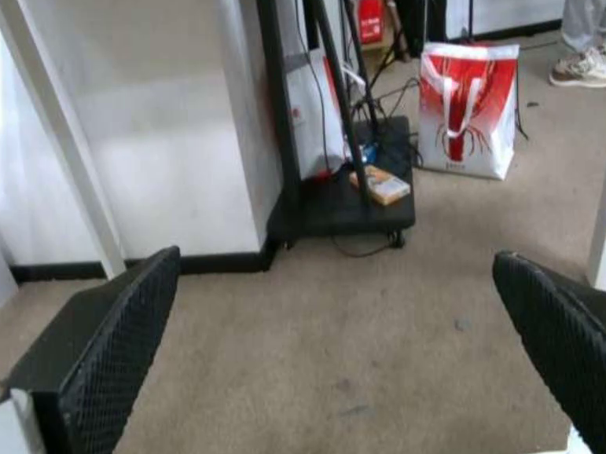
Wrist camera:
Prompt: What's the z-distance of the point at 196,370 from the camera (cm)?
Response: That's 83.3 centimeters.

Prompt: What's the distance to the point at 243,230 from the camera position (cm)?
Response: It's about 102.9 centimeters away.

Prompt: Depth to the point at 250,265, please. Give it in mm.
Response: It's about 1060 millimeters away.

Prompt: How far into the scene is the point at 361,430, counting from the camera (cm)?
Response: The camera is 65.8 centimeters from the point at 361,430.

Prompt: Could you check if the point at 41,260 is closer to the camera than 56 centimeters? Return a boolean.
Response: False

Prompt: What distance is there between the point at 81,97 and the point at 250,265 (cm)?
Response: Somewhere around 53.8 centimeters.

